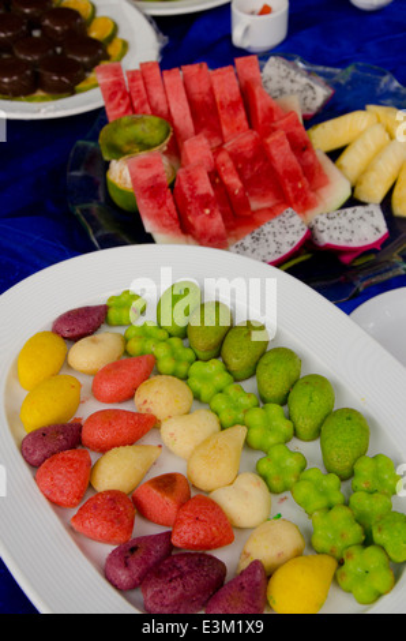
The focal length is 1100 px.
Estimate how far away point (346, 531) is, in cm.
75.4
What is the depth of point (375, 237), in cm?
97.5
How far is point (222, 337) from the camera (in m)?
0.867
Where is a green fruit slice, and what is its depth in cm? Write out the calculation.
Location: (134, 135)
Opposite edges: (100, 143), (170, 127)
Apparent size = sqrt((170 - 100)^2 + (143 - 127)^2) = 72 px
Physical size ≈ 6.8 cm
Distance from the camera = focal length * physical size / apparent size = 1100 * 6.8 / 72 = 103.9 cm
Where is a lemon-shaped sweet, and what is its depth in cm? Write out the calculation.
Location: (301, 584)
Opposite edges: (271, 607), (335, 561)
Apparent size = sqrt((335 - 271)^2 + (607 - 561)^2) = 79 px
Physical size ≈ 5.2 cm
Distance from the camera = focal length * physical size / apparent size = 1100 * 5.2 / 79 = 72.4 cm
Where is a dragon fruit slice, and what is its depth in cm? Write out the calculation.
Location: (274, 239)
Opposite edges: (235, 252), (305, 225)
Apparent size = sqrt((305 - 235)^2 + (252 - 225)^2) = 75 px
Physical size ≈ 6.7 cm
Distance from the camera = focal length * physical size / apparent size = 1100 * 6.7 / 75 = 98.3 cm
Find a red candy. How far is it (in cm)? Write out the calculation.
Location: (115, 428)
Opposite edges: (82, 435), (155, 419)
Apparent size = sqrt((155 - 82)^2 + (435 - 419)^2) = 75 px
Physical size ≈ 5.5 cm
Distance from the camera = focal length * physical size / apparent size = 1100 * 5.5 / 75 = 80.7 cm
